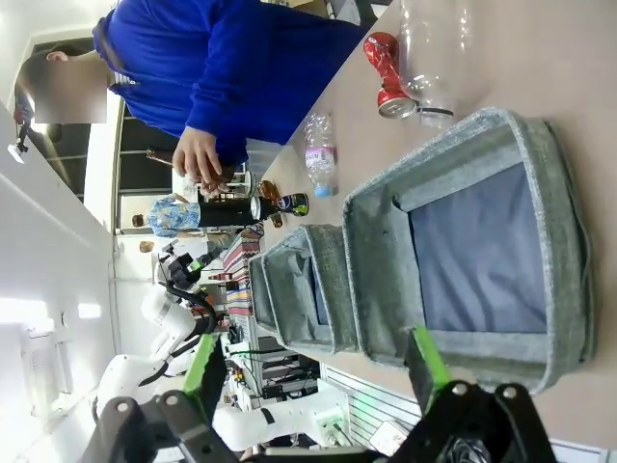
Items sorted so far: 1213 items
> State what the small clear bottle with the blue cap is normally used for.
Holding drinking water
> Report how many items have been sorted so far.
So far, 1213 items have been sorted.
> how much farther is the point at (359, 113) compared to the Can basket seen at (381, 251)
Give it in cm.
approx. 9.7 cm
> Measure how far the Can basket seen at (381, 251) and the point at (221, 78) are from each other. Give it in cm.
approx. 45.1 cm
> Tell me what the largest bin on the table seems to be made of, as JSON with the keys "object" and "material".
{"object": "largest bin", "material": "fabric"}
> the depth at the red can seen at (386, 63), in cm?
approx. 42.4 cm
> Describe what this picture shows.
A sideways view from a robot gripper shows grey fabric bins, plastic bottles and a crushed red can on a table, with a person in a blue top standing beside it and white robot arms in the background.
